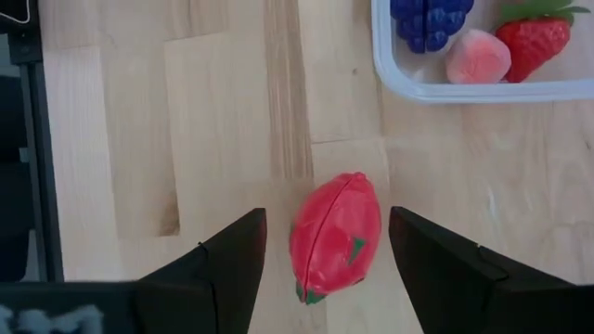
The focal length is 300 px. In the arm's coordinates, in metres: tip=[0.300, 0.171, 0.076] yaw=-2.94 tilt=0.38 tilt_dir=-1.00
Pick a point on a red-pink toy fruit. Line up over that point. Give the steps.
Red-pink toy fruit: at (336, 236)
Going straight down, the gripper lands at: (331, 205)
Error right in the picture ≈ 0.002 m
Error up in the picture ≈ -0.015 m
Picture right, in the arm's axes = (cos(yaw), sin(yaw)) = (cos(-2.94), sin(-2.94)) = (-0.980, -0.200)
Picture up, in the arm's axes = (-sin(yaw), cos(yaw)) = (0.200, -0.980)
Move = error right × picture right + error up × picture up = 0.002 × (-0.980, -0.200) + (-0.015) × (0.200, -0.980) = (-0.005, 0.014) m
Target = tip + move = (0.300, 0.171) + (-0.005, 0.014) = (0.295, 0.185) m
Length of the move = √((-0.005)² + 0.014²) = 0.015 m
Lined up before the move (within 0.02 m)? 0.015 < 0.02, so yes
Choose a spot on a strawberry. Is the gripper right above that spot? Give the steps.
Strawberry: at (532, 39)
Going straight down, the gripper lands at: (331, 205)
Error right in the picture ≈ 0.102 m
Error up in the picture ≈ 0.085 m
Picture right, in the arm's axes = (cos(yaw), sin(yaw)) = (cos(-2.94), sin(-2.94)) = (-0.980, -0.200)
Picture up, in the arm's axes = (-sin(yaw), cos(yaw)) = (0.200, -0.980)
Move = error right × picture right + error up × picture up = 0.102 × (-0.980, -0.200) + 0.085 × (0.200, -0.980) = (-0.083, -0.104) m
Target = tip + move = (0.300, 0.171) + (-0.083, -0.104) = (0.217, 0.067) m
Length of the move = √((-0.083)² + (-0.104)²) = 0.133 m
Lined up (within 0.02 m)? 0.133 ≥ 0.02, so no
